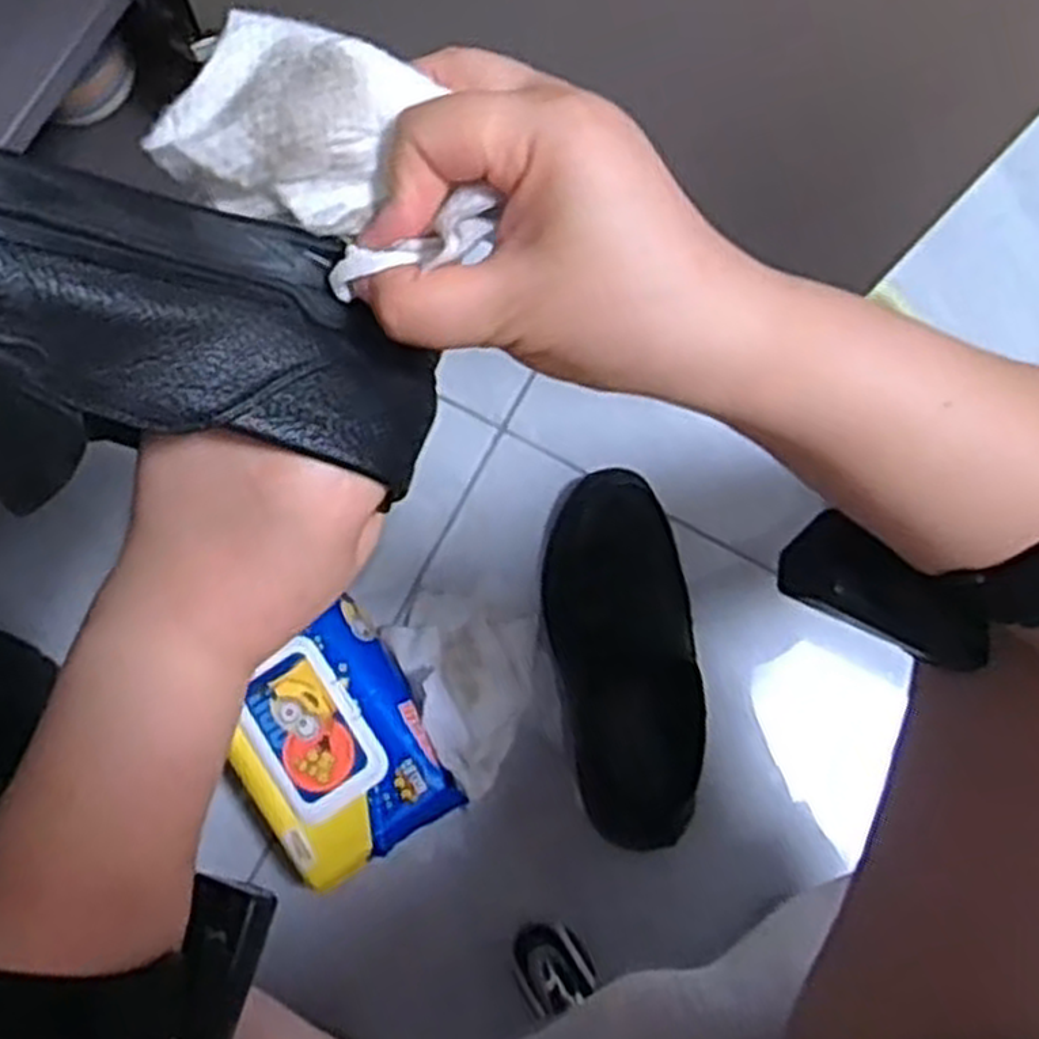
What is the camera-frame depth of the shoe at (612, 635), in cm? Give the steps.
Opposite edges: (593, 472), (655, 851)
Physical size across the view ≈ 27.6 cm
Size in the image = √((655 - 593)² + (851 - 472)²) = 384 px
Focal length ≈ 1050 px
Distance = focal length × physical size / size in the image = 1050 × 27.6 / 384 = 75.5 cm
